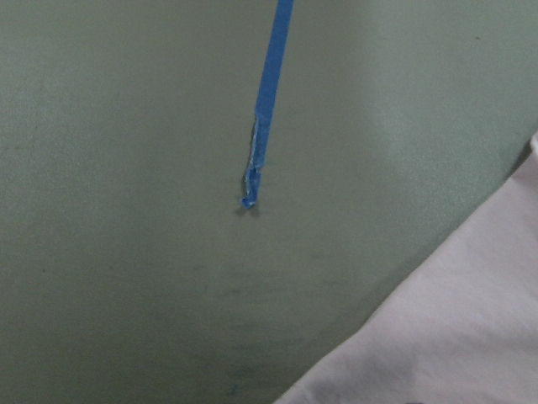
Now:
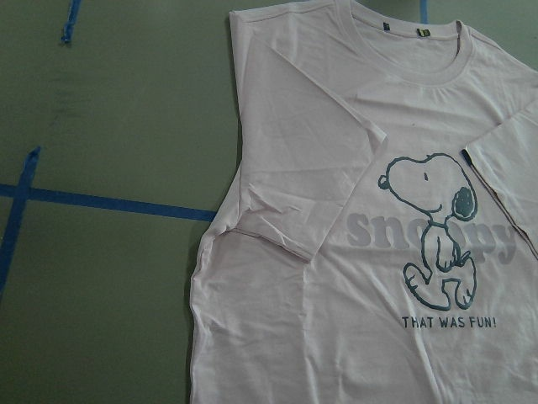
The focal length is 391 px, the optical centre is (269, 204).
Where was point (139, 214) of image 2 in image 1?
out of view
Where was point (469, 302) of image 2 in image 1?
out of view
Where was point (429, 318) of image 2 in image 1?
out of view
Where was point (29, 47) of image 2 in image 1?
[184, 222]
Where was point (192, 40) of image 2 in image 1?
[484, 181]
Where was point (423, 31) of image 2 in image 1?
out of view
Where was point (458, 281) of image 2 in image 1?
out of view
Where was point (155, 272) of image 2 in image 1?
out of view
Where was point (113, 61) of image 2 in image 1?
[338, 239]
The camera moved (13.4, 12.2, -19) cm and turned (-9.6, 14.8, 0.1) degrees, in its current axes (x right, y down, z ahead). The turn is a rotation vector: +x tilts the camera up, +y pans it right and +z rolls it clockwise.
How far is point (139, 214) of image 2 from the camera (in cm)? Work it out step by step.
Match in image 1: out of view, so can't triangulate
Estimated depth ≈ 33.8 cm
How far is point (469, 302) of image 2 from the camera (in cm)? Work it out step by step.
Match in image 1: out of view, so can't triangulate
Estimated depth ≈ 39.7 cm
